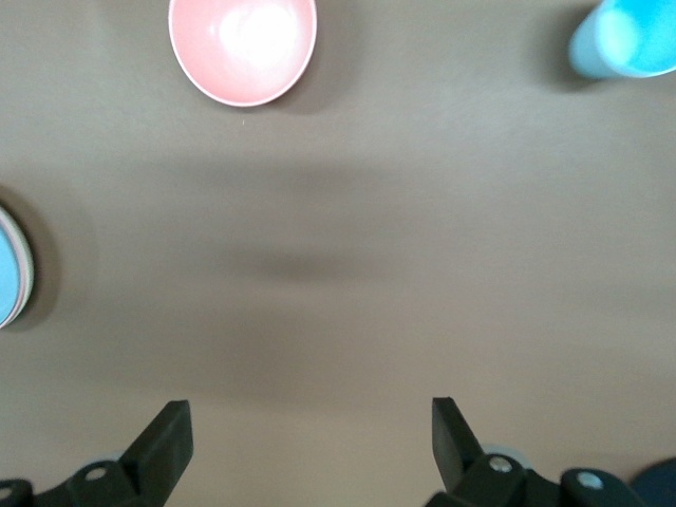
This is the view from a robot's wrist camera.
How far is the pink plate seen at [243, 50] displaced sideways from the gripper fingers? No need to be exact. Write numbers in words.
left by three inches
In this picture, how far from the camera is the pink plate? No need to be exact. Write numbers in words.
sixteen inches
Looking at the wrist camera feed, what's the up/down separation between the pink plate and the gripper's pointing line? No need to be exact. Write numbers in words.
up by nine inches
